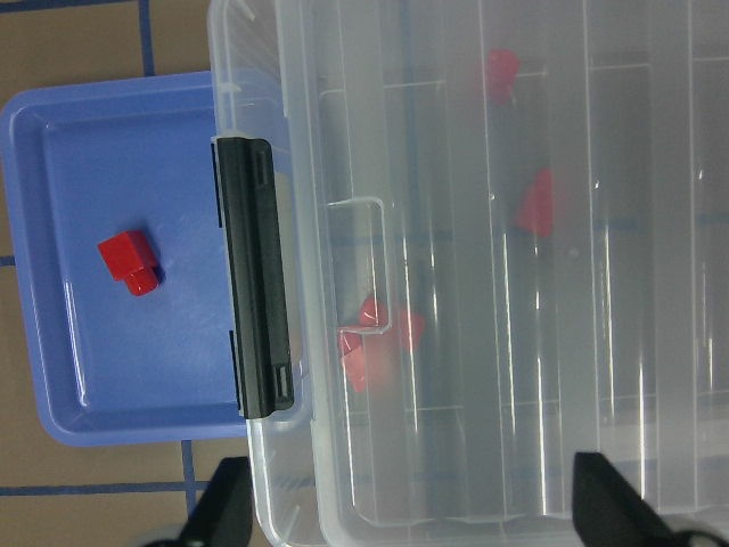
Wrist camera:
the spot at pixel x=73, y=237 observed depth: 49.5 cm
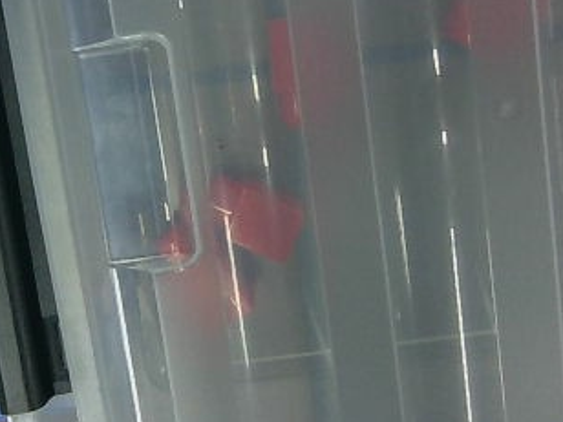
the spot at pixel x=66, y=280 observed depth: 29.5 cm
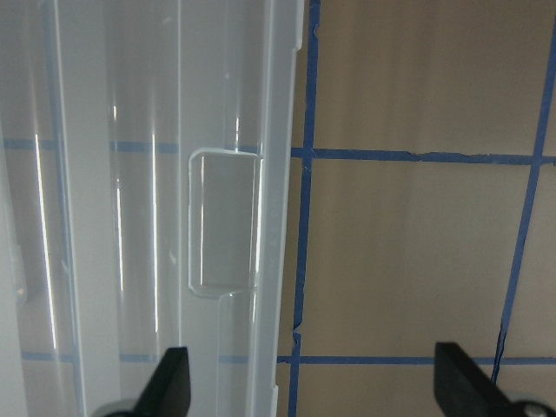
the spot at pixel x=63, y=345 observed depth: 45.3 cm
